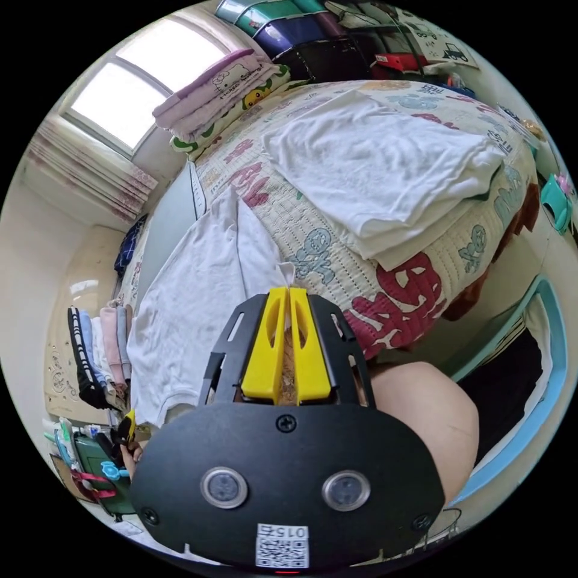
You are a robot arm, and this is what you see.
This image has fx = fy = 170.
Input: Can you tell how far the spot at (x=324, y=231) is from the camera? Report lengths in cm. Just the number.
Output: 24.4
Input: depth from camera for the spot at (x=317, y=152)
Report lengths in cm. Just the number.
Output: 24.8
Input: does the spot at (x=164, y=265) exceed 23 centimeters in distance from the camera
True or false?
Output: True
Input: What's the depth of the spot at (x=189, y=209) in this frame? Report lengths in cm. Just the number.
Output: 55.1
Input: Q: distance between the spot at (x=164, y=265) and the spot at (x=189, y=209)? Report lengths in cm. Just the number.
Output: 24.4
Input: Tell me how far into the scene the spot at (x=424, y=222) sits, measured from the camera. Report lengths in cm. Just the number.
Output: 15.4
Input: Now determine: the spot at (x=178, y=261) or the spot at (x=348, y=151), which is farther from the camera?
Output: spot at (x=178, y=261)
